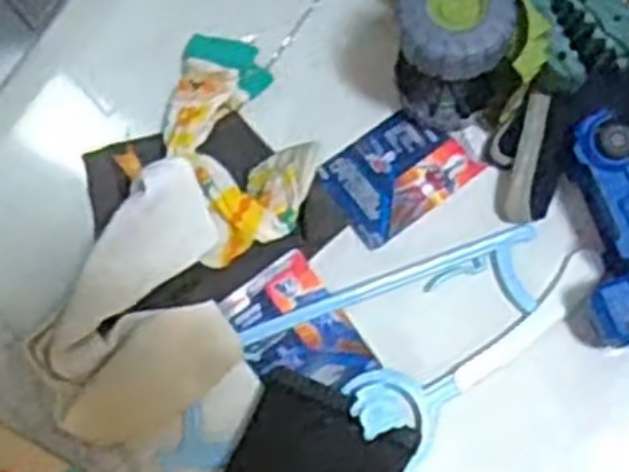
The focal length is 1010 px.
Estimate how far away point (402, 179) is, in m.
0.57
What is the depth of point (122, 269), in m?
0.51
